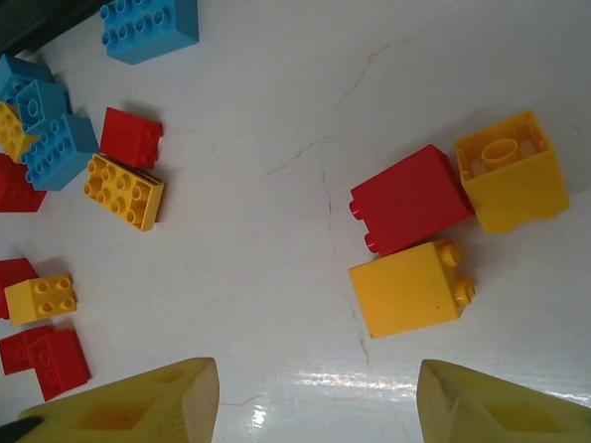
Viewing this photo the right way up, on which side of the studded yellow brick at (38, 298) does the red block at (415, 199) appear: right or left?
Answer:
right
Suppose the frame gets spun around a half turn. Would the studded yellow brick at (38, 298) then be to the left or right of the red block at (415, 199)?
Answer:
right
